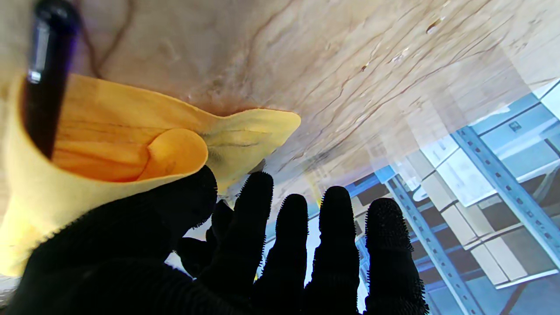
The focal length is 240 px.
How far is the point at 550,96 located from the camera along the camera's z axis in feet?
0.806

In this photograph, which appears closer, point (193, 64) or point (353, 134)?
point (193, 64)

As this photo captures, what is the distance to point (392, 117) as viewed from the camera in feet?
0.515

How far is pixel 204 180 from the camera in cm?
7.5

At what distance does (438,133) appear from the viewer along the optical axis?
260 millimetres

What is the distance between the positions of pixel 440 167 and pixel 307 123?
0.886 feet

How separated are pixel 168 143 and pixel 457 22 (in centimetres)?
11.0

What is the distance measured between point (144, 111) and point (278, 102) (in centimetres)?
4.7

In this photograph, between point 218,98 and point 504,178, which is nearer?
point 218,98

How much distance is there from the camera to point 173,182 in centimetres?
6.7

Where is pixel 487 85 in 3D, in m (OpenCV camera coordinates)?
(0.154, -0.058, 0.171)

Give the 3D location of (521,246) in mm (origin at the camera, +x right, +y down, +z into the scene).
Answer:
(259, 84, 245)

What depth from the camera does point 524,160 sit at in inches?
9.97

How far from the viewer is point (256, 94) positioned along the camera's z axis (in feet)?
0.265

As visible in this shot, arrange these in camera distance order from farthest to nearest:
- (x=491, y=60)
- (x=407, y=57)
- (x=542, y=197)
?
(x=542, y=197) > (x=491, y=60) > (x=407, y=57)

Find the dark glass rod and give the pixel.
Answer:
[46,83]

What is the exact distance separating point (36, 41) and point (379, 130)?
6.98 inches

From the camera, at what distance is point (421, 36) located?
86 millimetres
